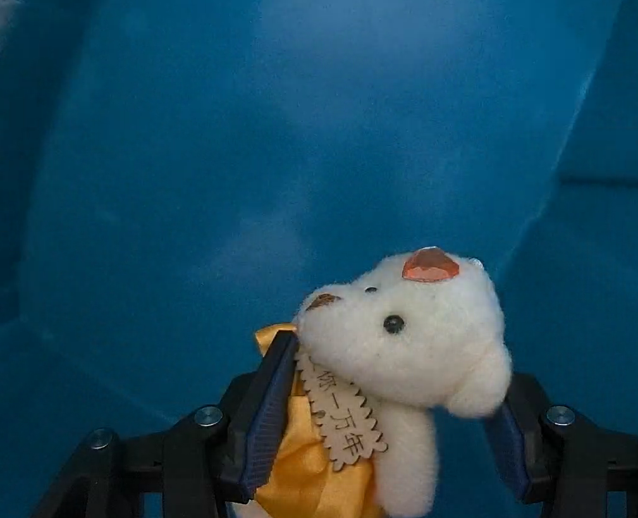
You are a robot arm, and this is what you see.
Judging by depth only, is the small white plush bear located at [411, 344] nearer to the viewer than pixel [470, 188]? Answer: Yes.
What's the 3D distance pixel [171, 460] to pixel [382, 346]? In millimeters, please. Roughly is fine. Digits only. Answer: 54
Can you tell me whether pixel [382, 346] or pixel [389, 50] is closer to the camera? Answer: pixel [382, 346]
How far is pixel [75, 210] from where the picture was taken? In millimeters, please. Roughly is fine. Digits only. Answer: 211
